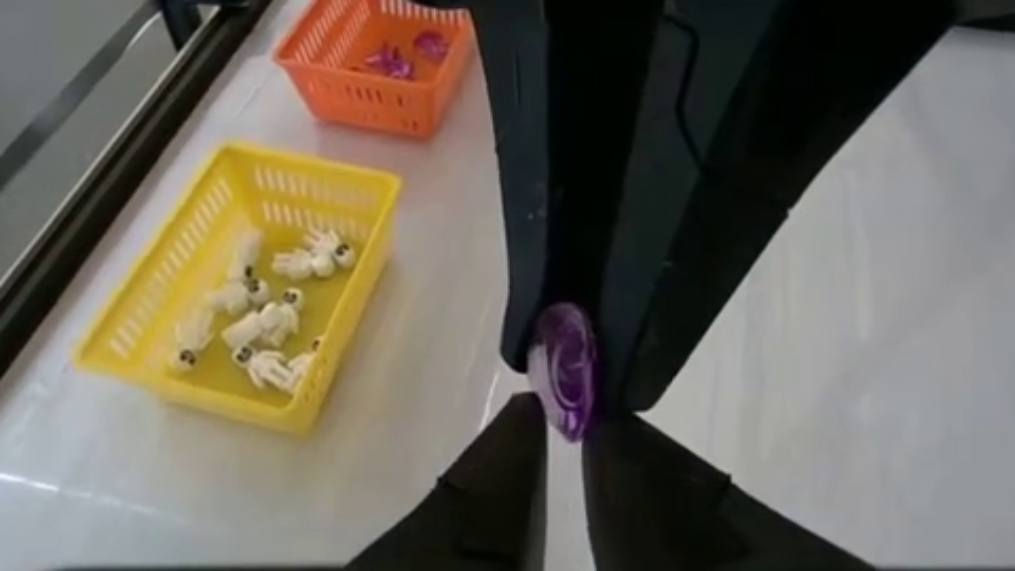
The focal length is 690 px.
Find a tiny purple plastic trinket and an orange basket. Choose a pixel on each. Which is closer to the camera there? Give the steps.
Tiny purple plastic trinket: pixel (561, 358), depth: about 10.0 cm
Orange basket: pixel (358, 20), depth: about 53.2 cm
Compare the depths: 10.0 < 53.2
Closer to the camera: tiny purple plastic trinket
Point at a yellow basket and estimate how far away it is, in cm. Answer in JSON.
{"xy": [273, 191], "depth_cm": 40.7}
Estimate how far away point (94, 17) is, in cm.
200.0
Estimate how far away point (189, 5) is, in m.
0.548
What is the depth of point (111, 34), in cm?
195.2
